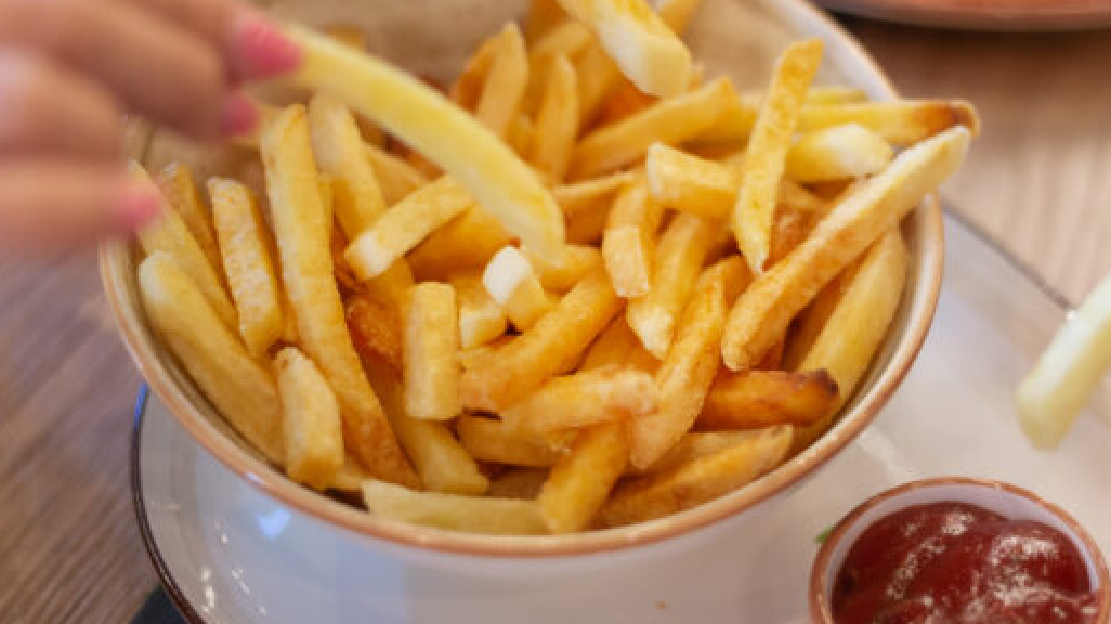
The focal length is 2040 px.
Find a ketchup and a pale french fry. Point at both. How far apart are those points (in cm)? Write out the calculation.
Ketchup: pixel (962, 596), depth: about 37.5 cm
Pale french fry: pixel (321, 295), depth: about 39.6 cm
Gap across the image: about 13.3 cm
Depth gap = 39.6 - 37.5 = 2.1 cm
Total distance = sqrt(gap across the image^2 + depth gap^2) = sqrt(13.3^2 + 2.1^2) = 13.5 cm
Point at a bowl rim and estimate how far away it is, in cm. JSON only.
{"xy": [605, 538], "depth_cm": 36.9}
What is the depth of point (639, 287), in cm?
39.8
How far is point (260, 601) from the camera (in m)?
0.41
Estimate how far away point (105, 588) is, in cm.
42.3
